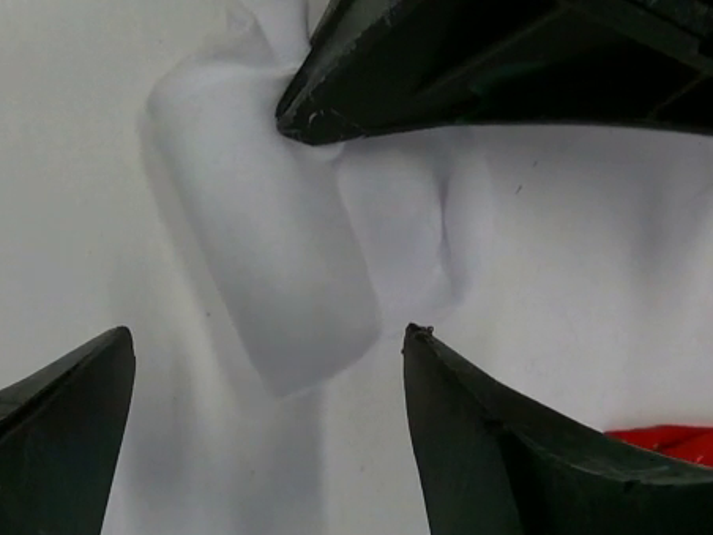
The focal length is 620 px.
the white fabric at [598, 264] approach depth from the fingertips (cm):
6.2
the white fabric at [598, 264] left/right of gripper:
right
